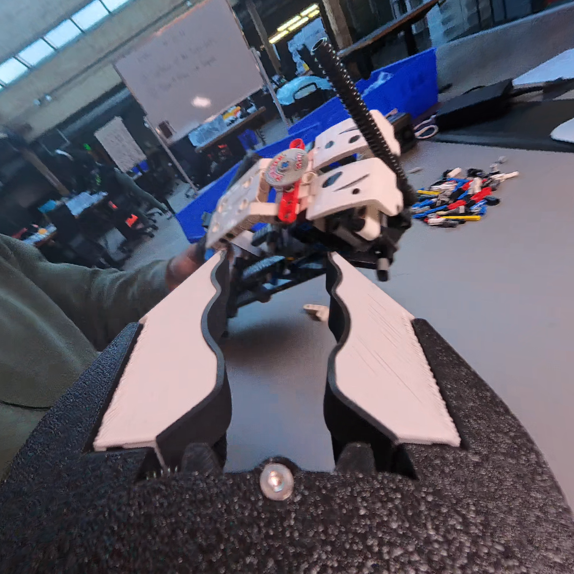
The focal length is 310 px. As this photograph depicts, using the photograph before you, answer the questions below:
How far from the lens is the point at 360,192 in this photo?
0.469ft

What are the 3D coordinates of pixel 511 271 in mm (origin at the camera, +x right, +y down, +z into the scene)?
(185, -14, 256)

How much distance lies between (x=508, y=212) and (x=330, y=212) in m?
0.26

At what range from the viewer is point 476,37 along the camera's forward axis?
4191mm

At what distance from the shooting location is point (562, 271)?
9.23 inches

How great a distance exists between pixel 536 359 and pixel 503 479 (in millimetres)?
183

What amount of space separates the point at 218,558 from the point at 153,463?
2.4 centimetres

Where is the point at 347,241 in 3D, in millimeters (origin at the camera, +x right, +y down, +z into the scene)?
(35, -27, 176)

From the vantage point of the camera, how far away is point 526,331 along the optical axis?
0.21 metres

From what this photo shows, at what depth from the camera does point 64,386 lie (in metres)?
0.29

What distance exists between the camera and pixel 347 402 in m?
0.07

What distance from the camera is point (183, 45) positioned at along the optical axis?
6.906 feet

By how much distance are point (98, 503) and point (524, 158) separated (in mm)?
481

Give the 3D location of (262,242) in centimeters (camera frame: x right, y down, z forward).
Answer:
(-2.0, -3.5, 23.5)

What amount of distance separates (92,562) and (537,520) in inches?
2.74

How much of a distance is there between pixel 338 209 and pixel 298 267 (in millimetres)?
73

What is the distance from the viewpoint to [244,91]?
92.14 inches

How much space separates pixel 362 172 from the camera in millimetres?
148
